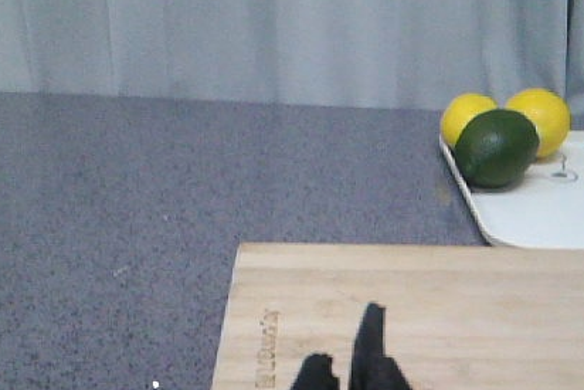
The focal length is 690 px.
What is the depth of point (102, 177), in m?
0.610
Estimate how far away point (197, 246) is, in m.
0.510
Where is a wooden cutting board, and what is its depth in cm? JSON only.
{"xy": [528, 349], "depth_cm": 38.7}
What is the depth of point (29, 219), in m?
0.532
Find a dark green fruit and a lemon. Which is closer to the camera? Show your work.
Dark green fruit: at (495, 148), depth ≈ 59.1 cm
Lemon: at (543, 105), depth ≈ 66.2 cm
Comparison: 59.1 < 66.2
Answer: dark green fruit
